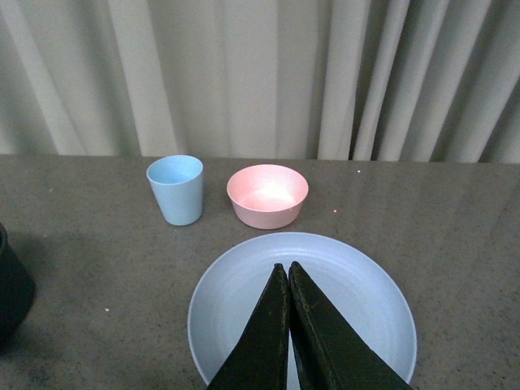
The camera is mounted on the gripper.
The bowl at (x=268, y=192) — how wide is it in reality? 112mm
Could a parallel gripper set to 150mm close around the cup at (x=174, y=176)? yes
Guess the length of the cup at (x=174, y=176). 101mm
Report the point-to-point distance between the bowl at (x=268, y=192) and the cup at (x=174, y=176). 150mm
